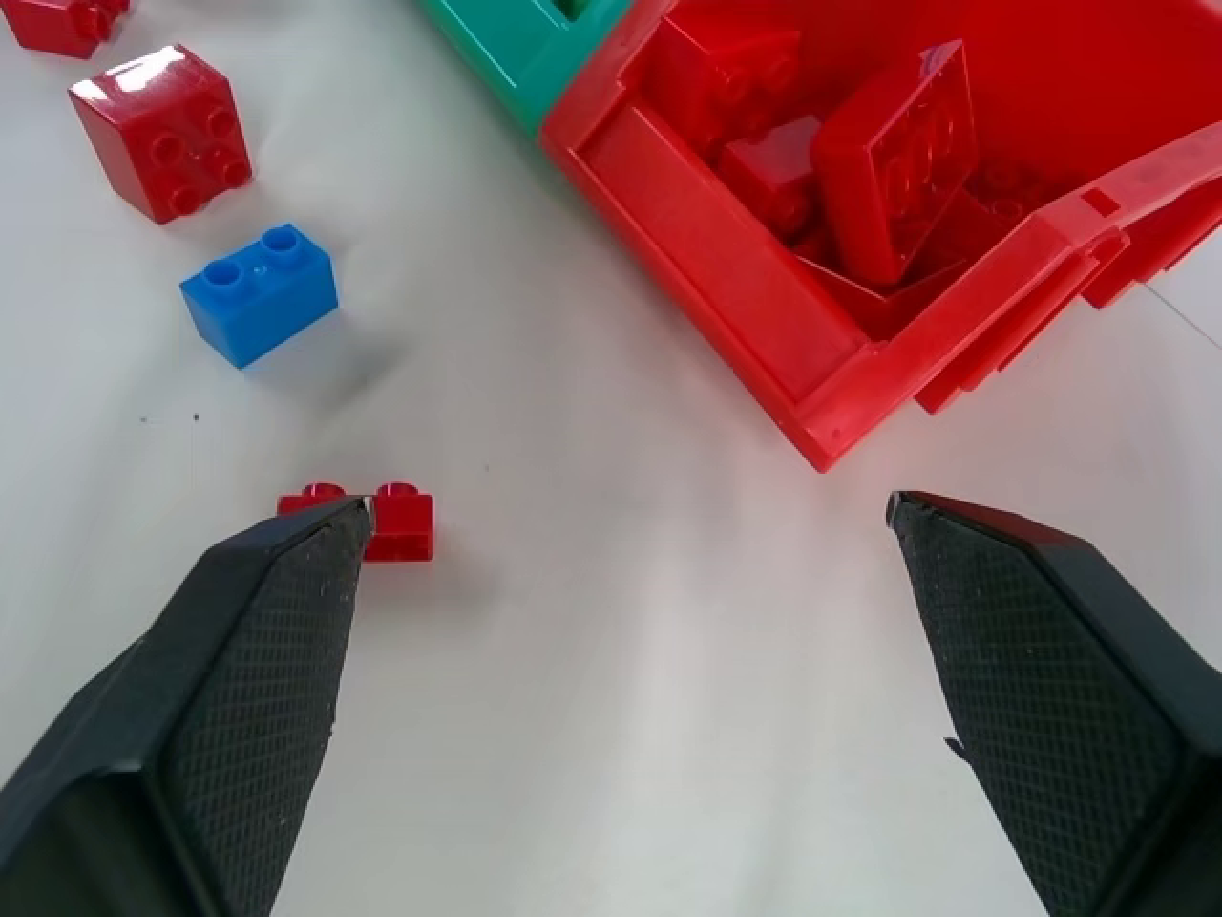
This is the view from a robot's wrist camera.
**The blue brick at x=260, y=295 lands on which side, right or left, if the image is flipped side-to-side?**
right

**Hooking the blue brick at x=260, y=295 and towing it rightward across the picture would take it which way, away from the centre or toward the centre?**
toward the centre

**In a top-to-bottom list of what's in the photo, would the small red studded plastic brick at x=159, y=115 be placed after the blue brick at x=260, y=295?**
no

